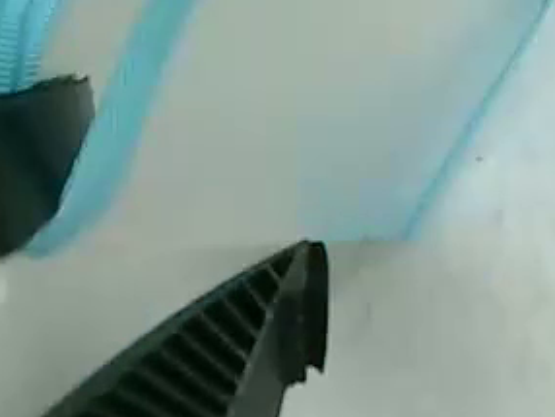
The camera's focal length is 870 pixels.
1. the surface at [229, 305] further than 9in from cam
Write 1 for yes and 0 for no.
0
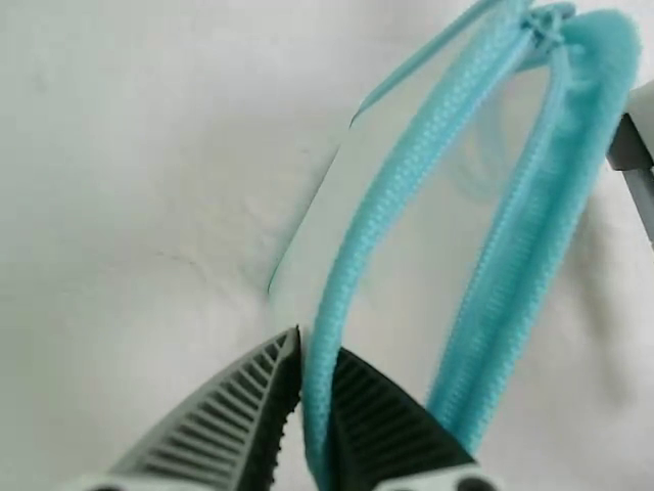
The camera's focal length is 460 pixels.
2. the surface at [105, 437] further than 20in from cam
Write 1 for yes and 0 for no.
0
